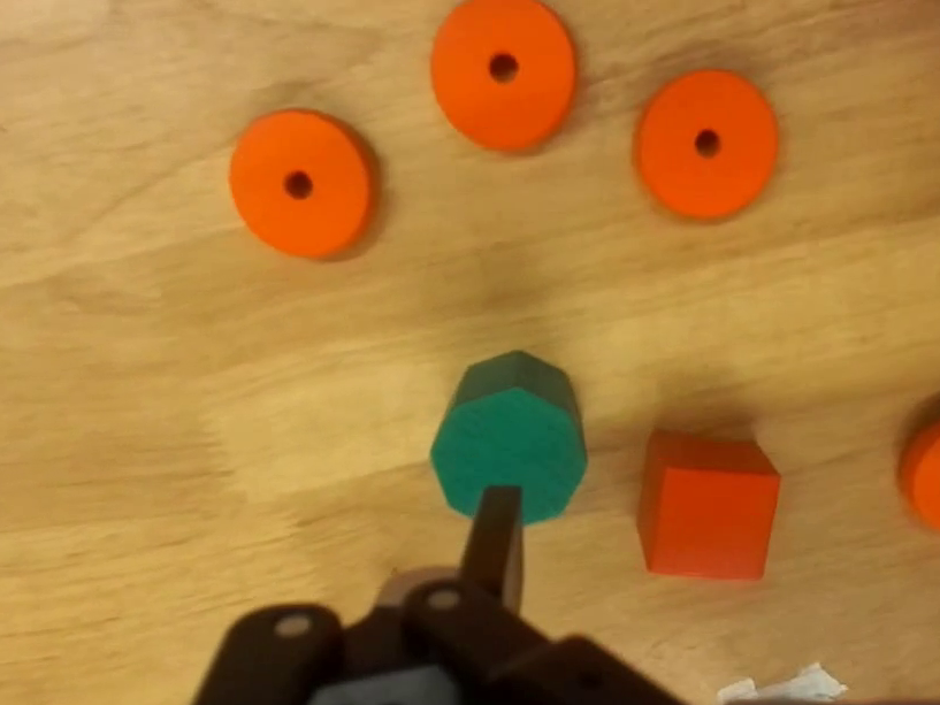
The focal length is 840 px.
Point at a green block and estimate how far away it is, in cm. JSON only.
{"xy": [507, 444], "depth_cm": 20.8}
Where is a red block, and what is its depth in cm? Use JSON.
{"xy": [713, 523], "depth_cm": 22.7}
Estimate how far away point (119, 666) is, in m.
0.262
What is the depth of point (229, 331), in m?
0.234
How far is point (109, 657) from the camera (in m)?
0.261
